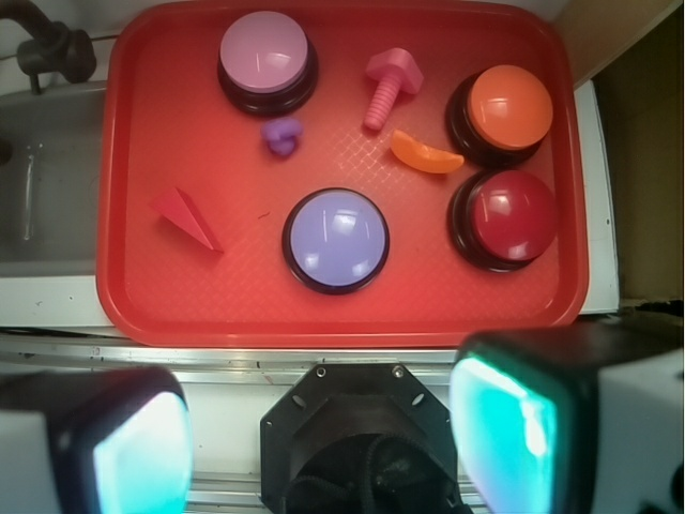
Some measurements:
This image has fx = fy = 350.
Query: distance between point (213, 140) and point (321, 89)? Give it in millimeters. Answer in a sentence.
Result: It's about 104 millimetres.
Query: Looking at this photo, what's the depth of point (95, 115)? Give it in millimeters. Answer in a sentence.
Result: It's about 304 millimetres away.
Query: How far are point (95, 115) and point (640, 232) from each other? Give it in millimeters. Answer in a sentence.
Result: I get 496 millimetres.
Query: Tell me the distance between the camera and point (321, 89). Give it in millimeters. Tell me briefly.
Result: Looks like 305 millimetres.
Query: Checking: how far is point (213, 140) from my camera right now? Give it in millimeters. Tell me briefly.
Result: 299 millimetres from the camera.
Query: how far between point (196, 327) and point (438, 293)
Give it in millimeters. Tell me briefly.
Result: ~199 millimetres
